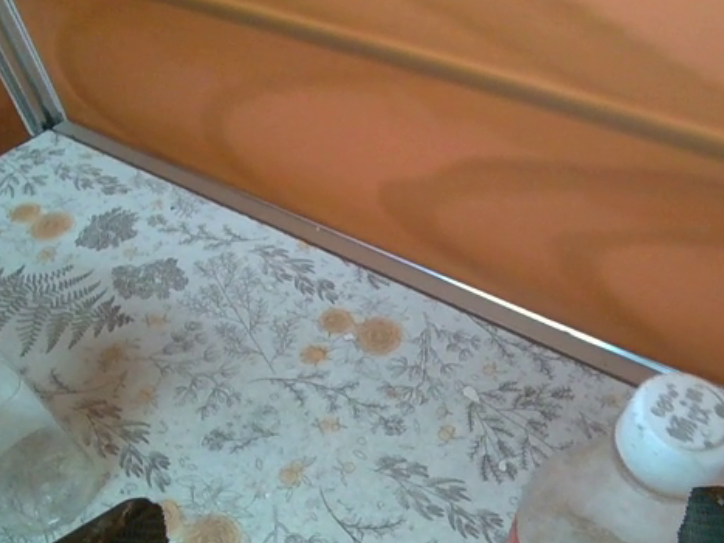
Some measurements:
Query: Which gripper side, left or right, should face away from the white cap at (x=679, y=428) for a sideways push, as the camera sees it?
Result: Left.
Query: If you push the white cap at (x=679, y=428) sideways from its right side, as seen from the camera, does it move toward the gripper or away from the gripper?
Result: Toward the gripper.
